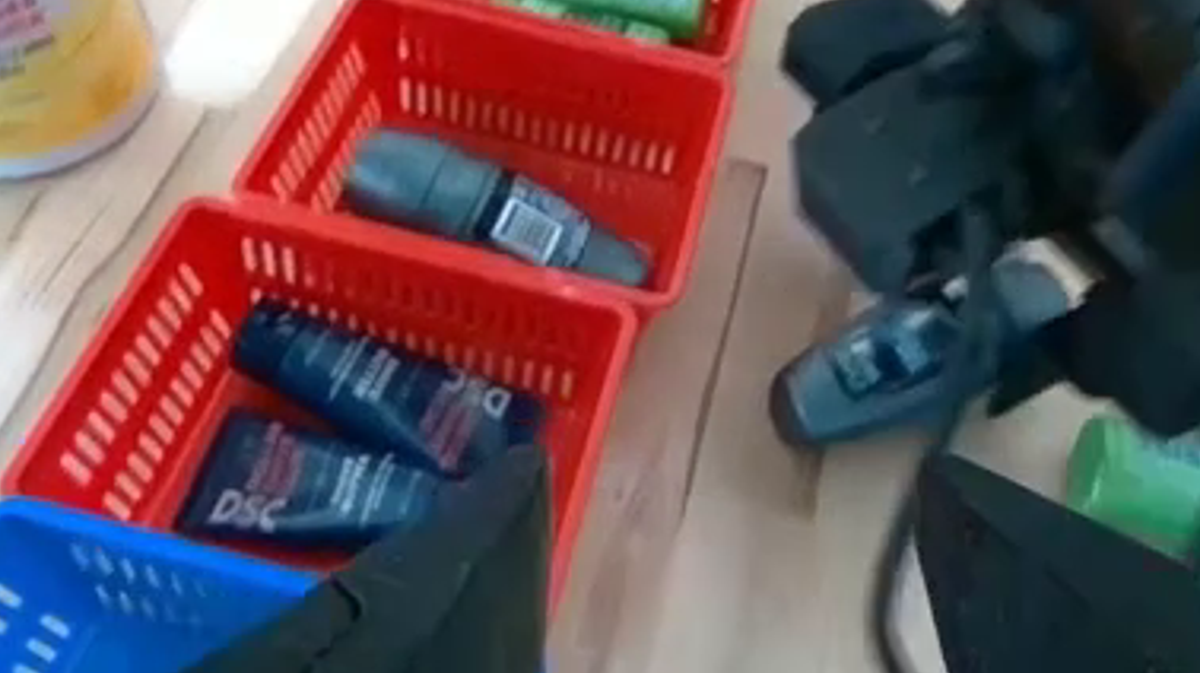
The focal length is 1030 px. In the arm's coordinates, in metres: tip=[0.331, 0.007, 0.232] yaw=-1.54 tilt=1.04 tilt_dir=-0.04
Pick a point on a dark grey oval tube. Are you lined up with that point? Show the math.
Dark grey oval tube: pixel (465, 201)
Where the gripper would land if lowered straight down: below the image
Gap right in the image ≈ -0.052 m
Gap up in the image ≈ 0.197 m
Image right, in the arm's axes = (cos(yaw), sin(yaw)) = (cos(-1.54), sin(-1.54)) = (0.031, -1.000)
Image up, in the arm's axes = (-sin(yaw), cos(yaw)) = (1.000, 0.031)
Move = gap right × image right + gap up × image up = -0.052 × (0.031, -1.000) + 0.197 × (1.000, 0.031) = (0.195, 0.058) m
New position = tip + move = (0.331, 0.007) + (0.195, 0.058) = (0.526, 0.065) m
Length of the move = √(0.195² + 0.058²) = 0.203 m
Lined up (within 0.02 m)? 0.203 ≥ 0.02, so no
